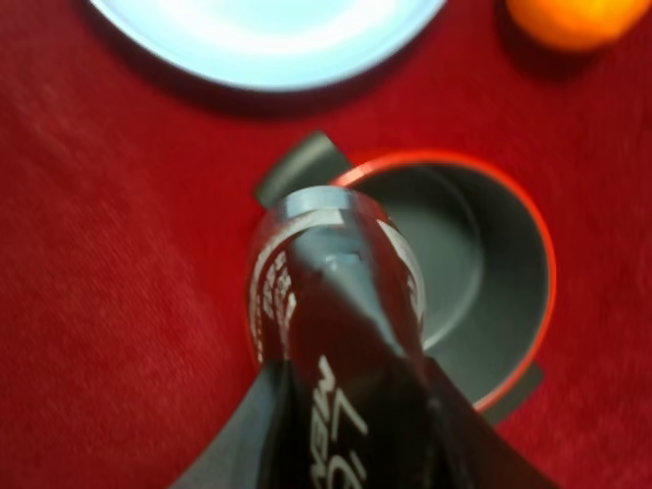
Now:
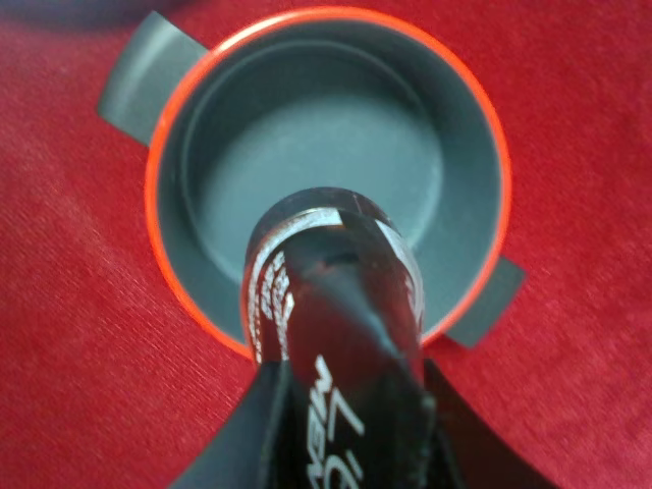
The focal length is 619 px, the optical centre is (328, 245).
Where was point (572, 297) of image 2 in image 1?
[555, 400]
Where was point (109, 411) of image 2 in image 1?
[153, 436]
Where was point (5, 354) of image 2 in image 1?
[77, 370]
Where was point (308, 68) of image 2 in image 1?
[394, 178]
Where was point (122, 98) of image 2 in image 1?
[276, 189]
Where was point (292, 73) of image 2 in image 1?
[381, 179]
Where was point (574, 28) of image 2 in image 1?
[599, 187]
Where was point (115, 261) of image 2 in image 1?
[196, 305]
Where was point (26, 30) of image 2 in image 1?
[178, 102]
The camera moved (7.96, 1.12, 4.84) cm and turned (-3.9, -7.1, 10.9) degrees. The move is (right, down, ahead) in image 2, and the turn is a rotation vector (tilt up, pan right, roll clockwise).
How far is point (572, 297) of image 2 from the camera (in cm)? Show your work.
In image 1: (555, 400)
Lens distortion: small
Corrected for the turn = (555, 400) rotated by (3.9, 7.1, -10.9) degrees = (666, 309)
Shift in x = 666 - 572 = 94 px
Pixels from centre = 666 - 328 = 338 px
Depth = (focal length × move right - pixels from centre × move ahead) / shift = (619 × 7.96 - 338 × 4.84) / 94 = (4927.24 - 1635.92) / 94 = 3291.32 / 94 = 35.0 cm
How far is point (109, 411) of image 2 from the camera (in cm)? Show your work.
In image 1: (153, 436)
Lens distortion: small
Corrected for the turn = (153, 436) rotated by (3.9, 7.1, -10.9) degrees = (269, 408)
Shift in x = 269 - 109 = 160 px
Pixels from centre = 269 - 328 = -59 px
Depth = (focal length × move right - pixels from centre × move ahead) / shift = (619 × 7.96 - (-59) × 4.84) / 160 = (4927.24 - (-285.56)) / 160 = 5212.8 / 160 = 32.6 cm
